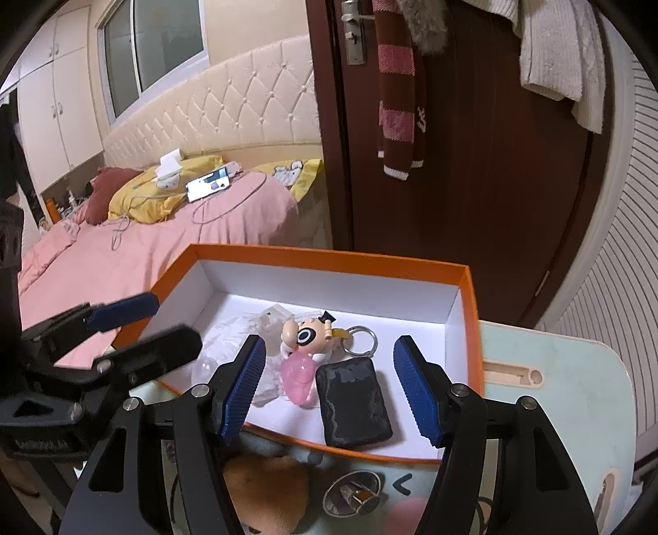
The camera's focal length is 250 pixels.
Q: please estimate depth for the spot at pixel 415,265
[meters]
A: 0.169m
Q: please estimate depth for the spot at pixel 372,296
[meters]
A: 0.200m
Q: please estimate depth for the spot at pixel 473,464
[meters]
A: 0.043m
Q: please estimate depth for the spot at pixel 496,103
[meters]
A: 0.376m
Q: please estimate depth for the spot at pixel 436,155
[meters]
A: 0.537m
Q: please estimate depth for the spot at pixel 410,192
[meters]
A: 0.639m
